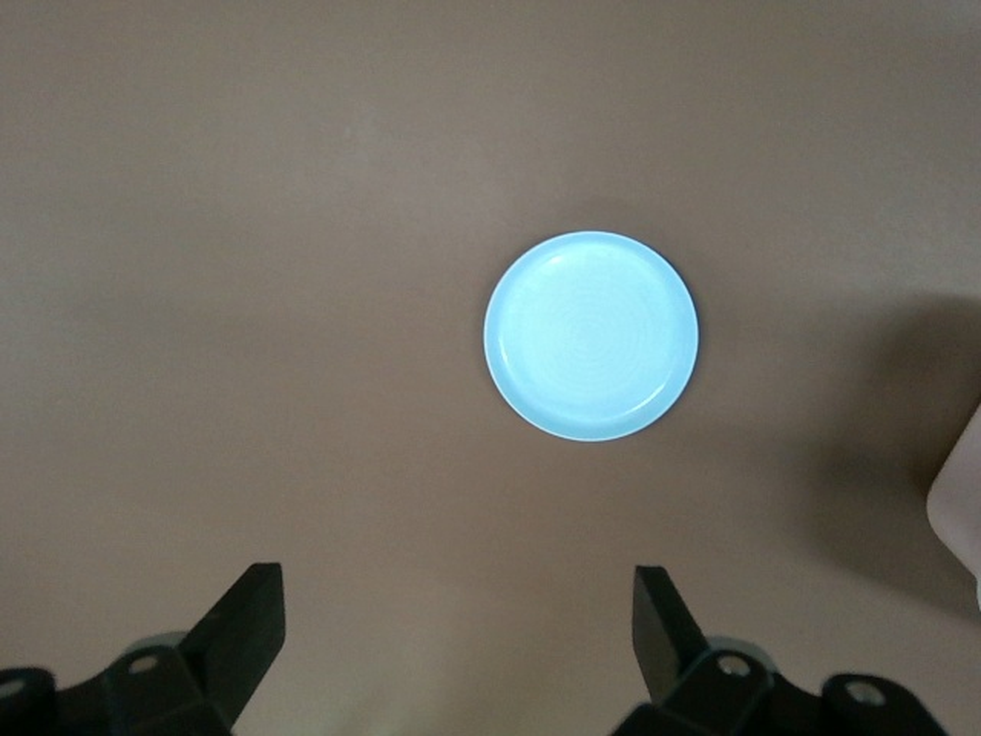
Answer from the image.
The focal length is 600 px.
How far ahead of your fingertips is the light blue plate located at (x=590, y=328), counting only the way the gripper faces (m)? 0.375 m
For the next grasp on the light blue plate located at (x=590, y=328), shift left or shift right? Right
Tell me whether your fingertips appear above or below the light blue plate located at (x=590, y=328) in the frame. Below
